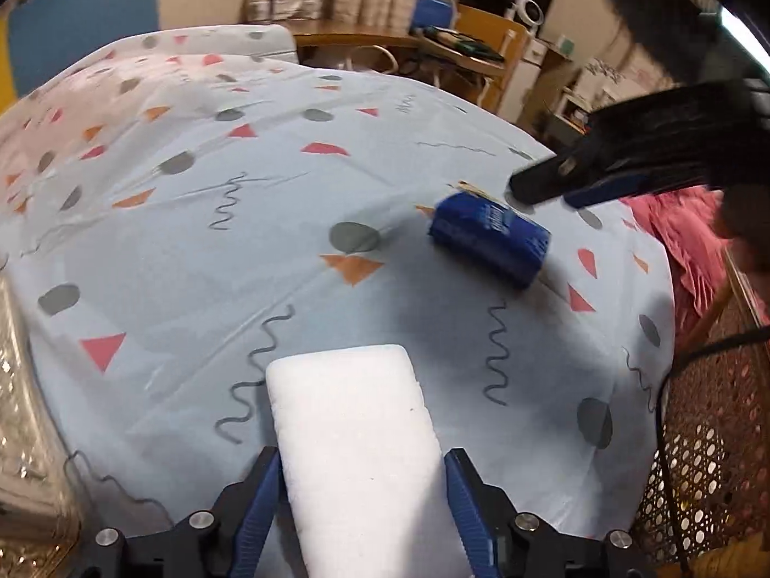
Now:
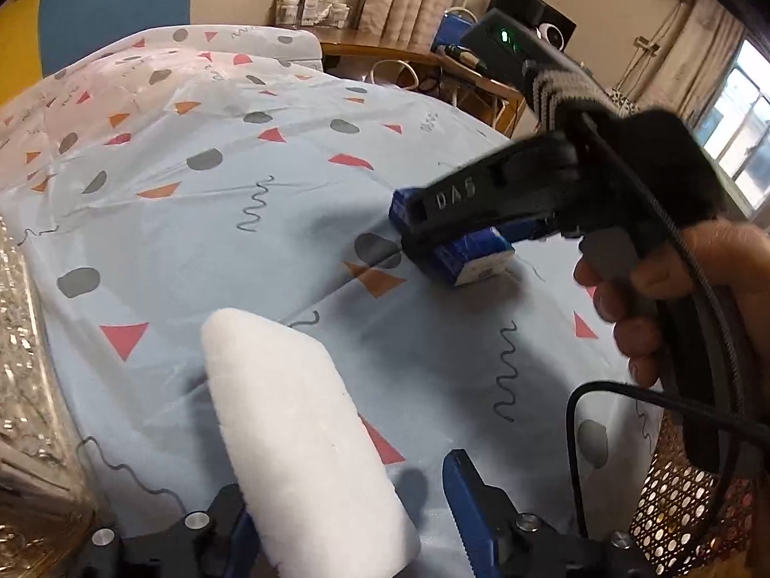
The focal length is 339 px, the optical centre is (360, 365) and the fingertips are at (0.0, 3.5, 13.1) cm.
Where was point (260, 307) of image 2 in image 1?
[235, 306]
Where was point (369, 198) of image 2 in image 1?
[345, 184]
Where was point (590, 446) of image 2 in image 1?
[591, 427]
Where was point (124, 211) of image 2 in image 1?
[100, 224]
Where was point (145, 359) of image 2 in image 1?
[123, 368]
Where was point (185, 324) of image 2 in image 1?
[163, 330]
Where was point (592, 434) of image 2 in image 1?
[593, 413]
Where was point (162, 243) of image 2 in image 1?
[137, 251]
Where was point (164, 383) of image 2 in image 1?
[143, 390]
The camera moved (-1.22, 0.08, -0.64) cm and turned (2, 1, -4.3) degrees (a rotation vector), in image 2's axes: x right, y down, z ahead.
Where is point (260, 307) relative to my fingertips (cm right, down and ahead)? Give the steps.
Match in image 1: (235, 306)
Lens distortion: too large to triangulate
Depth ≈ 16.2 cm
Right of the camera ≈ -5.0 cm
Down from the camera ≈ -2.9 cm
Offset = (right, down, depth) − fingertips = (-5.0, -2.9, 16.2) − (0.0, 3.5, 13.1) = (-5.0, -6.4, 3.1) cm
Between the fingers? no
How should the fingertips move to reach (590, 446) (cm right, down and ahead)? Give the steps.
Match in image 1: (591, 427)
Lens distortion: too large to triangulate
Depth ≈ 16.0 cm
Right of the camera ≈ 13.4 cm
Down from the camera ≈ 4.8 cm
Offset = (right, down, depth) − fingertips = (13.4, 4.8, 16.0) − (0.0, 3.5, 13.1) = (13.4, 1.3, 2.9) cm
Between the fingers? no
